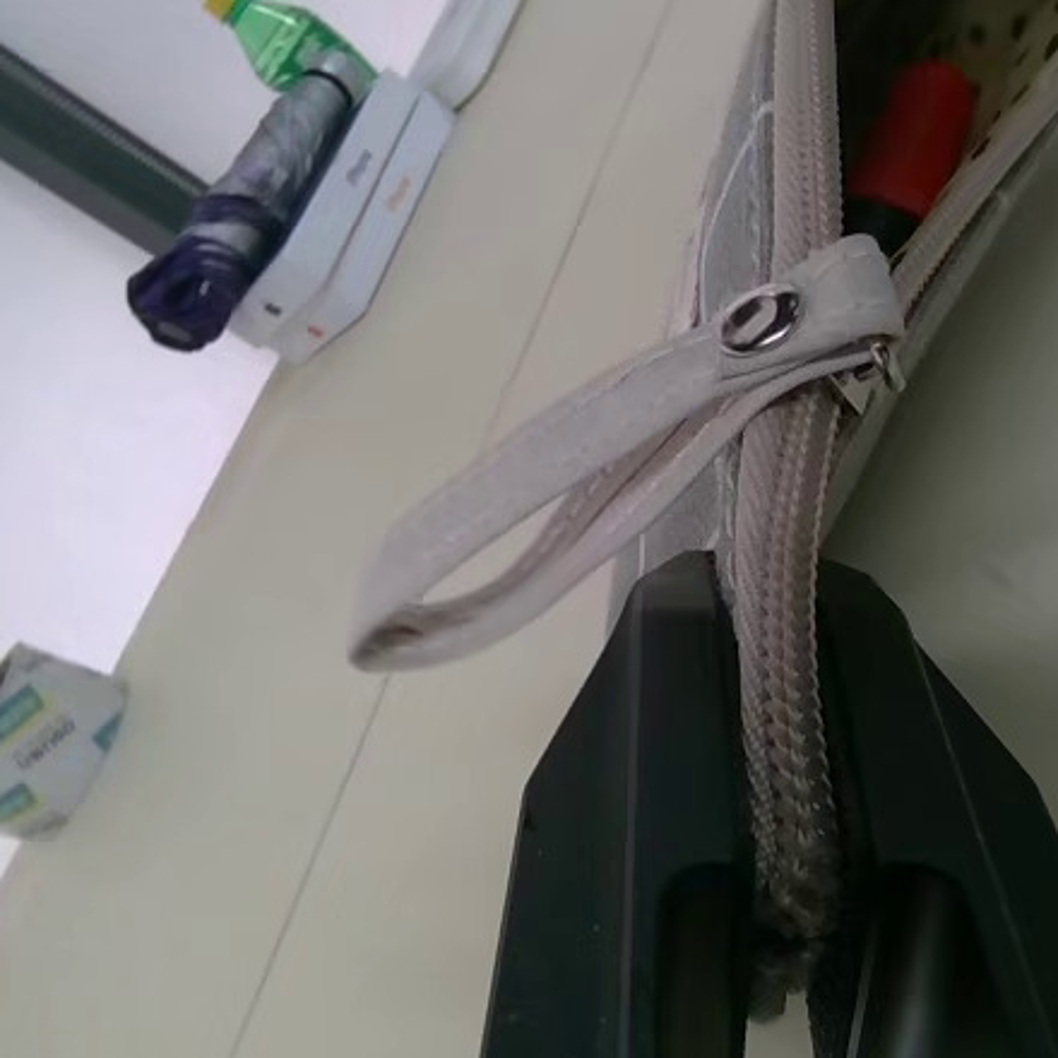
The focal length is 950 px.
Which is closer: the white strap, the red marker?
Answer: white strap
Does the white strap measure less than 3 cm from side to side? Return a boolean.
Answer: true
